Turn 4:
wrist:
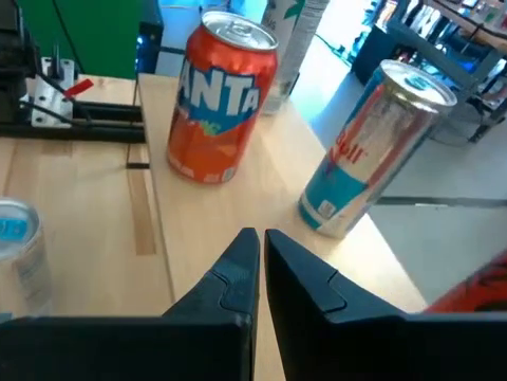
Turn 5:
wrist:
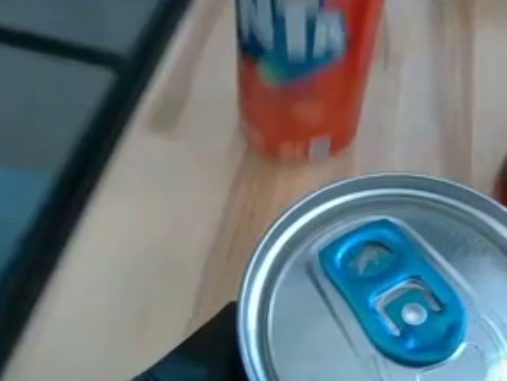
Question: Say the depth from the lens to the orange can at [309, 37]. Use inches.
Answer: 9.4 in

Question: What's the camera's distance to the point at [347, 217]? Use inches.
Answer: 3.6 in

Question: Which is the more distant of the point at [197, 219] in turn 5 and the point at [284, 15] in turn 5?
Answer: The point at [197, 219] in turn 5

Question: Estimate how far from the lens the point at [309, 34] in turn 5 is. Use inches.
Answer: 9.4 in

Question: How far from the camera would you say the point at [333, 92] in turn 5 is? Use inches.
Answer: 10.5 in

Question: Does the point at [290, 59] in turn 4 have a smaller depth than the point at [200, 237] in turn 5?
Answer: Nope

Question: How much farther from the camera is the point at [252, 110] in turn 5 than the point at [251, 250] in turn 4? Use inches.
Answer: 8.0 in

